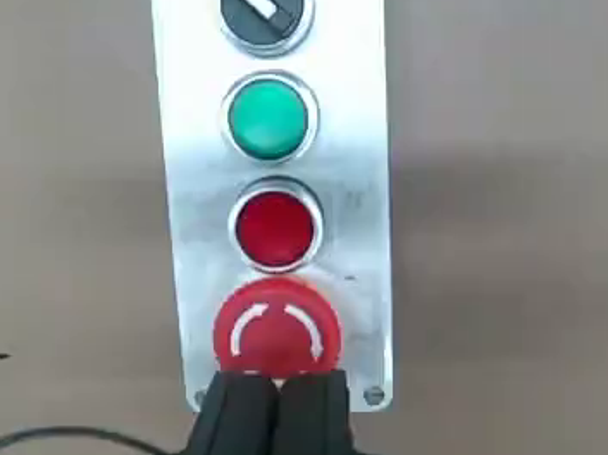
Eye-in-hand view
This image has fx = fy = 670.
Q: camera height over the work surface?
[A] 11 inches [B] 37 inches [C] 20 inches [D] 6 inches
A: [A] 11 inches
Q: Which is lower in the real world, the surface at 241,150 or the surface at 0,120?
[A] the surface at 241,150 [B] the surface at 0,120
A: [B] the surface at 0,120
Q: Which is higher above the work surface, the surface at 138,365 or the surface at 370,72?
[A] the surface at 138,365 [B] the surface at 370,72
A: [B] the surface at 370,72
